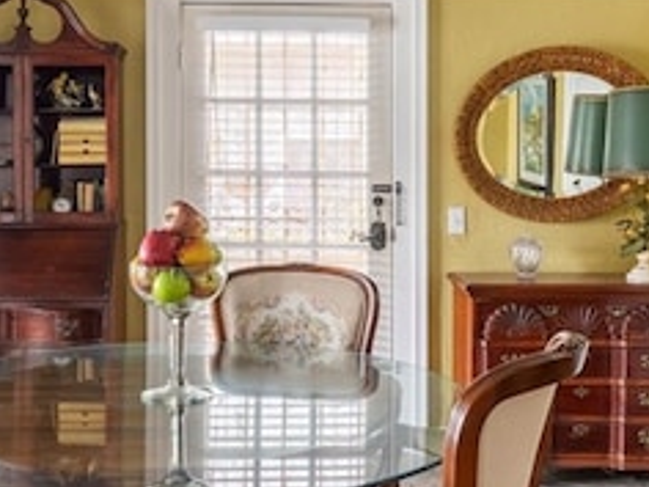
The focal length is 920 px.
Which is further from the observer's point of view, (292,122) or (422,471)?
(292,122)

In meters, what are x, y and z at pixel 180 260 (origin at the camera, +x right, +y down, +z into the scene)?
(-0.33, 0.03, 2.08)

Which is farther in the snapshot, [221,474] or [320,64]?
[320,64]

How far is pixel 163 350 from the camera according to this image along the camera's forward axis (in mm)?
2894

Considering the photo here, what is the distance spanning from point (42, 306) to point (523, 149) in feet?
7.17

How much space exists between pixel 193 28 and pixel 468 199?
1454 millimetres

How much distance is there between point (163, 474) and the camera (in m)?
1.75

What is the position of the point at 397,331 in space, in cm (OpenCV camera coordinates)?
(32, 38, 421)

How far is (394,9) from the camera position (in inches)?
160

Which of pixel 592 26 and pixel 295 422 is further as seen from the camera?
pixel 592 26

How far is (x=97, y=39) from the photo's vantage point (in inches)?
150

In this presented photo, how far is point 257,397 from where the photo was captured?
2295mm

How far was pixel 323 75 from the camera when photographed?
13.5 feet

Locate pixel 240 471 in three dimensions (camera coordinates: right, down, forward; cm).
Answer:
(-16, 42, 177)

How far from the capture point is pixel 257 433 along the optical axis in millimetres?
2000

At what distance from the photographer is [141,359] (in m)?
2.74

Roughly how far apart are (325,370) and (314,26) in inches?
77.6

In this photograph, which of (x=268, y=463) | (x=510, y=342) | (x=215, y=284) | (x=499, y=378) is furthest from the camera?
(x=510, y=342)

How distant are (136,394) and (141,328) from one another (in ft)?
6.19

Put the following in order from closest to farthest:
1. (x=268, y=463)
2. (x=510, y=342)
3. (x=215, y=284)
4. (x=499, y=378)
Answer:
(x=499, y=378) < (x=268, y=463) < (x=215, y=284) < (x=510, y=342)

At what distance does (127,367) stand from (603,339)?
2.05m

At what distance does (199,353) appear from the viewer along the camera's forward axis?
2.88 meters

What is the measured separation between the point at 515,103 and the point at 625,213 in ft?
2.27
